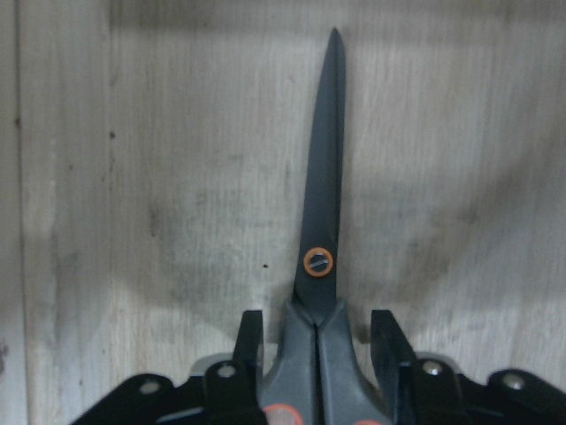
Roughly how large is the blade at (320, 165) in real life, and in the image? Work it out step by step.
True span ≈ 9.4 cm
Opposite edges: (313, 320), (326, 53)
Span in pixels = √((326 − 313)² + (320 − 53)²) = 267 px
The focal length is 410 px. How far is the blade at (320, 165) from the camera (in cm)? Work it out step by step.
Distance from the camera = focal length × true span ÷ span in pixels = 410 × 9.4 ÷ 267 = 14.4 cm
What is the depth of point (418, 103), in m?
0.15
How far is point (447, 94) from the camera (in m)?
0.15
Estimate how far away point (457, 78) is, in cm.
14.7
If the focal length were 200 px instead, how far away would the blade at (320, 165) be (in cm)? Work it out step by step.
Distance from the camera = focal length × true span ÷ span in pixels = 200 × 9.4 ÷ 267 = 7.0 cm
